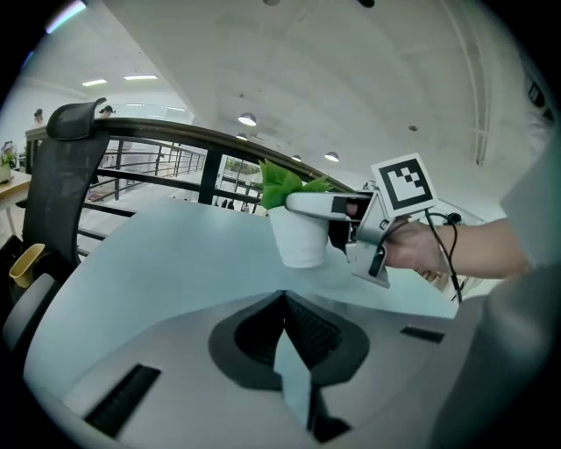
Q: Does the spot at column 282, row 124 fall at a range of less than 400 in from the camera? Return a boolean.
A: True
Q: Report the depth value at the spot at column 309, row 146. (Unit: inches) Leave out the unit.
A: 237.0
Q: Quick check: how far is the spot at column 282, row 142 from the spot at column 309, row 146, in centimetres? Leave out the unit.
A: 139.3
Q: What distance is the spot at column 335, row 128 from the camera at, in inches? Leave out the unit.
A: 153.3
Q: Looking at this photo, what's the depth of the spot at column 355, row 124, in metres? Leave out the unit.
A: 3.226
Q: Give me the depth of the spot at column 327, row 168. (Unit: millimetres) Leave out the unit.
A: 5979
